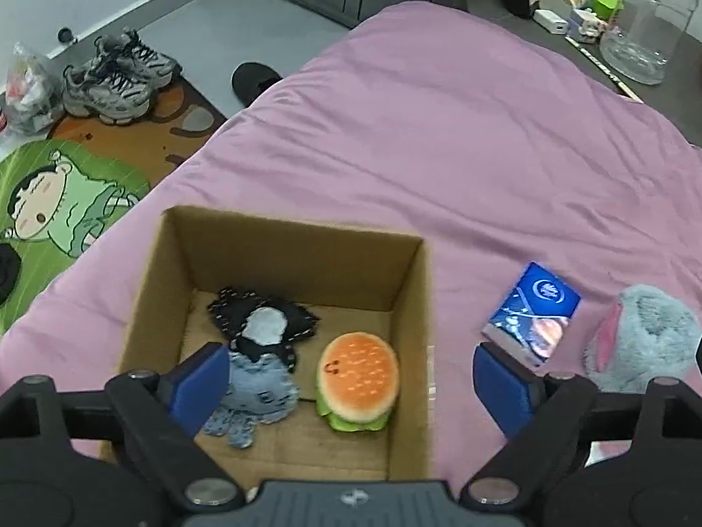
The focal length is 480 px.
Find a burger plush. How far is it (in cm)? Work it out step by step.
Location: (358, 379)
Opposite edges: (315, 382), (398, 382)
Size in the image = 398 − 315 = 83 px
True size ≈ 4.8 cm
Depth = focal length × true size ÷ size in the image = 480 × 4.8 ÷ 83 = 27.8 cm
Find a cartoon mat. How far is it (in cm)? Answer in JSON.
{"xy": [53, 204], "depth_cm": 87.6}
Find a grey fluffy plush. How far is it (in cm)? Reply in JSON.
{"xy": [643, 337], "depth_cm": 28.2}
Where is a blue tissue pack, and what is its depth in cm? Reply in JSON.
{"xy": [534, 315], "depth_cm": 32.8}
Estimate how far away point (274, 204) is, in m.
0.377
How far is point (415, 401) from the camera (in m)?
0.236
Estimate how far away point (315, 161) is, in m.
0.402
